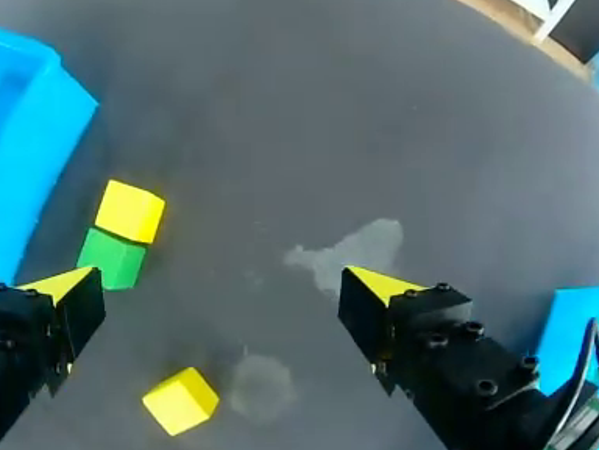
Operator: Does the surface at <175, 335> fall at a range of less than 43 cm from the camera?
A: Yes B: No
Robot: A
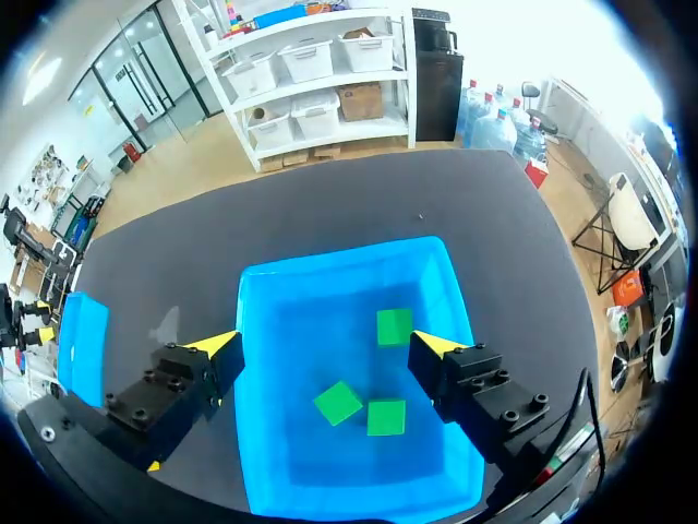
Operator: Does the surface at <226, 147> fall at a range of less than 140 cm from the camera?
A: Yes B: No
Robot: B
